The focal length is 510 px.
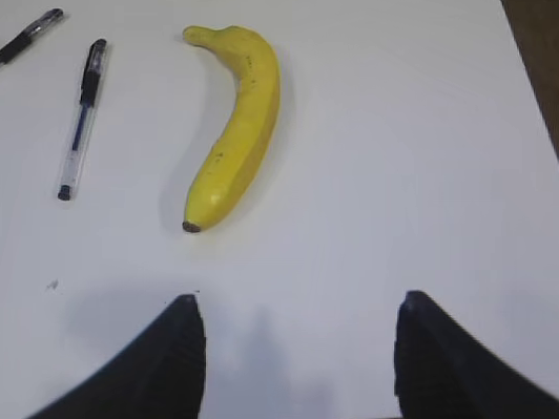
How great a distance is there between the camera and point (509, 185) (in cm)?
40.5

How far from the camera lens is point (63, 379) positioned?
327 millimetres

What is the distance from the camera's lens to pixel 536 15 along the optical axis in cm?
147.9

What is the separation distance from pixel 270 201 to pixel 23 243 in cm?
17.2

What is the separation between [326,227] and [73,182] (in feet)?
0.62

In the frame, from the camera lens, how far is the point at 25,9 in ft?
1.52

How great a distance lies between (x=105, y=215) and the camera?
37.7 centimetres

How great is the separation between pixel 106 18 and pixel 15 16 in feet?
0.25

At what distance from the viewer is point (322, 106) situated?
1.414 feet

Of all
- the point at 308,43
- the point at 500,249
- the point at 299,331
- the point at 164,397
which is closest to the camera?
the point at 164,397

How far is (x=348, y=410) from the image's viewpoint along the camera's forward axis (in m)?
0.33

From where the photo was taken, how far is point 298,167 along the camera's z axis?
40.3cm

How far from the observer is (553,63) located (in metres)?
1.40

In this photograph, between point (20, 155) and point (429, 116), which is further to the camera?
point (429, 116)

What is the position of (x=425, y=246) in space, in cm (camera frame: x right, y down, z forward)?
(10.8, 2.7, 37.8)

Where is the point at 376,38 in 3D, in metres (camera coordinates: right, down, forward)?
(0.089, -0.158, 0.470)

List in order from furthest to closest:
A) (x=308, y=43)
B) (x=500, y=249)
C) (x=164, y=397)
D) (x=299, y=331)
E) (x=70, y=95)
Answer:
1. (x=308, y=43)
2. (x=70, y=95)
3. (x=500, y=249)
4. (x=299, y=331)
5. (x=164, y=397)

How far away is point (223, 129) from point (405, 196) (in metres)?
0.15

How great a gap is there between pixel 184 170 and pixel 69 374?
0.16 m

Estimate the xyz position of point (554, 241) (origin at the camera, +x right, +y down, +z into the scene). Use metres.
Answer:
(0.208, 0.024, 0.385)

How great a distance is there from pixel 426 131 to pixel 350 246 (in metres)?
0.13

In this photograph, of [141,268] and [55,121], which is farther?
[55,121]

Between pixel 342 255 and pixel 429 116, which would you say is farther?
pixel 429 116
